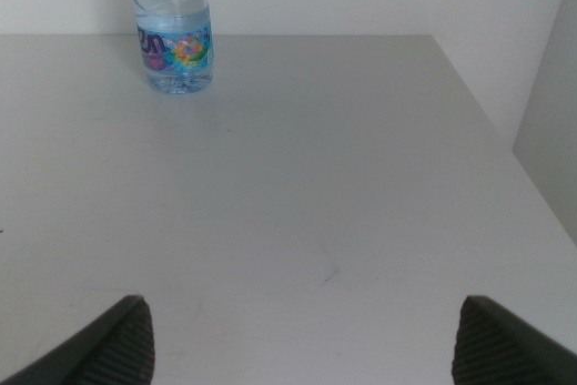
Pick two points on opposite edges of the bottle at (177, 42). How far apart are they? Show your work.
Real span ≈ 6.4 cm
Opposite edges: (141, 46), (211, 39)
Span in pixels = √((211 - 141)² + (46 - 39)²) = 70 px
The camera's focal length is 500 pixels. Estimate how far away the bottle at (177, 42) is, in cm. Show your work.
Distance = focal length × real span / span in pixels = 500 × 6.4 / 70 = 45.7 cm
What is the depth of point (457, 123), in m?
0.449
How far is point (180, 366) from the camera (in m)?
0.248
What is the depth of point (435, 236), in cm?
32.9
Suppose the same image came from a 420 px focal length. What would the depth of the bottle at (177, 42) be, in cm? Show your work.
Distance = focal length × real span / span in pixels = 420 × 6.4 / 70 = 38.4 cm
